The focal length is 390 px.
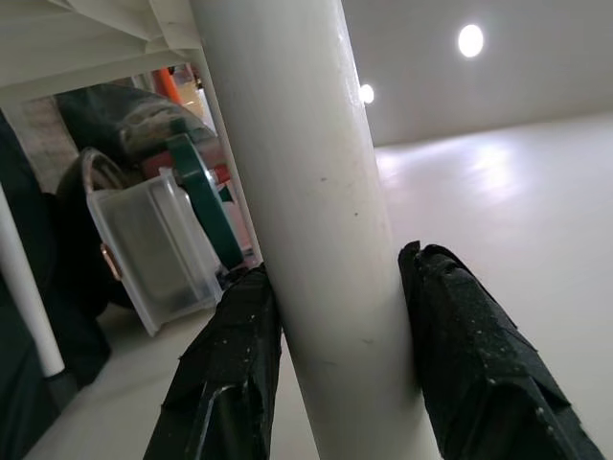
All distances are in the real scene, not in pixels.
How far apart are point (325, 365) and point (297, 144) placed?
0.046 metres

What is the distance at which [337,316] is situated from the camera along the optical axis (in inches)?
3.03

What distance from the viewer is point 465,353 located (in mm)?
63

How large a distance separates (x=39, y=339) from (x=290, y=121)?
607 mm

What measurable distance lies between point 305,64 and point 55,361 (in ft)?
2.032

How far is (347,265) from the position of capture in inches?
2.97

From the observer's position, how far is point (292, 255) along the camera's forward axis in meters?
0.078

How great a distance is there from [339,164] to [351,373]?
1.67 inches

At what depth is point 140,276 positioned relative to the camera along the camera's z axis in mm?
790

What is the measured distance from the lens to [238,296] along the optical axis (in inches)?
3.20

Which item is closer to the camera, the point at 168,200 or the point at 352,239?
the point at 352,239

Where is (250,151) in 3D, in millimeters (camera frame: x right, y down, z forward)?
(-11, -14, 75)

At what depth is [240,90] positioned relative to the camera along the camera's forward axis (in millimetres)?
72

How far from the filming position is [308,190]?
7.3 cm

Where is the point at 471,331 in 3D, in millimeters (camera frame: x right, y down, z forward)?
(27, 17, 63)

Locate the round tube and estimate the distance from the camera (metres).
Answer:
[316,241], 0.075 metres

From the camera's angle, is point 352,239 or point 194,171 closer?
point 352,239
